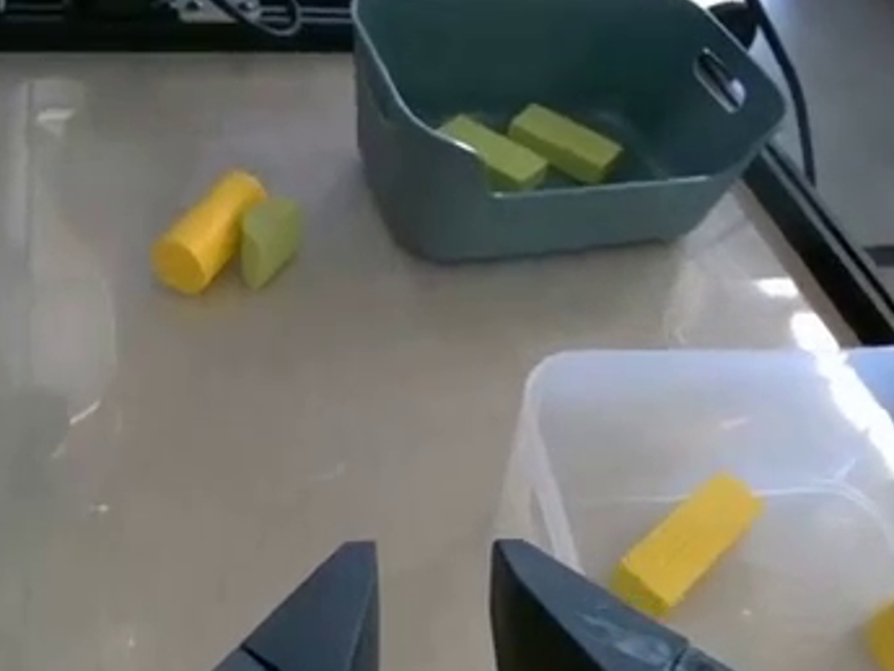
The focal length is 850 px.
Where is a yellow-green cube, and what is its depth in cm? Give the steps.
Pixel: (561, 138)
Edge pixels: (518, 116), (610, 169)
Apparent size = sqrt((610 - 518)^2 + (169 - 116)^2) = 106 px
Real size: about 6.1 cm
Distance from the camera = focal length * real size / apparent size = 850 * 6.1 / 106 = 48.9 cm
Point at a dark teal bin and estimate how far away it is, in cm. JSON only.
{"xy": [612, 50], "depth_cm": 48.6}
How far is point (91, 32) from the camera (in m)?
0.493
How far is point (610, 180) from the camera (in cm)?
48.1
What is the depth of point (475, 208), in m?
0.386
